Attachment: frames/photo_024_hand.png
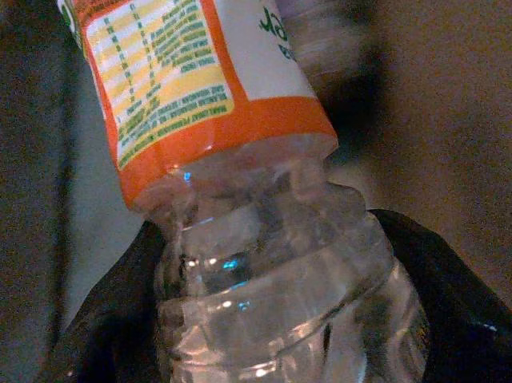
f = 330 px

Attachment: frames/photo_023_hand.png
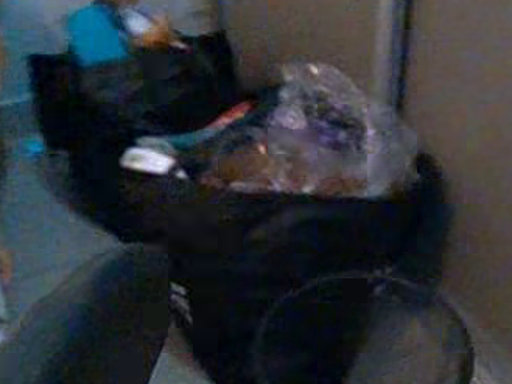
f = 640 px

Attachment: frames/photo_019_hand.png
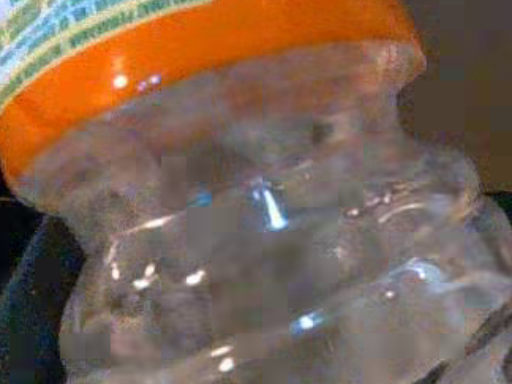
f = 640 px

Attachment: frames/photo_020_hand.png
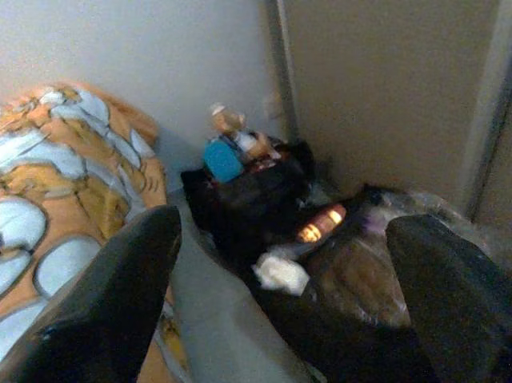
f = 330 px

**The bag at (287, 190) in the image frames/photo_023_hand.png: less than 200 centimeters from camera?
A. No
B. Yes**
B

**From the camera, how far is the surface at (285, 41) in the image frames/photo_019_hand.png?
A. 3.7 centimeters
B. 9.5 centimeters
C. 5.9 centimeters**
C

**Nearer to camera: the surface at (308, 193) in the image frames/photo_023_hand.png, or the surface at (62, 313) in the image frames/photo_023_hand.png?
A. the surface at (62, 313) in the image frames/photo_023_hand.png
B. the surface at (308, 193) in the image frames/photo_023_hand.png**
A

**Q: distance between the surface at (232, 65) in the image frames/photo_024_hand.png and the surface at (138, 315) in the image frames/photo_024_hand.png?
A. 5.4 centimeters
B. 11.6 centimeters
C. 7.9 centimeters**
A

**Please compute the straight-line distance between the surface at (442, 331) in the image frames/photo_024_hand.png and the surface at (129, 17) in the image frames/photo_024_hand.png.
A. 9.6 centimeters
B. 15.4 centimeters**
A

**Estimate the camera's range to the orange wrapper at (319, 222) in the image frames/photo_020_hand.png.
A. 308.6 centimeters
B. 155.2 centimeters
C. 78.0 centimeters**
C

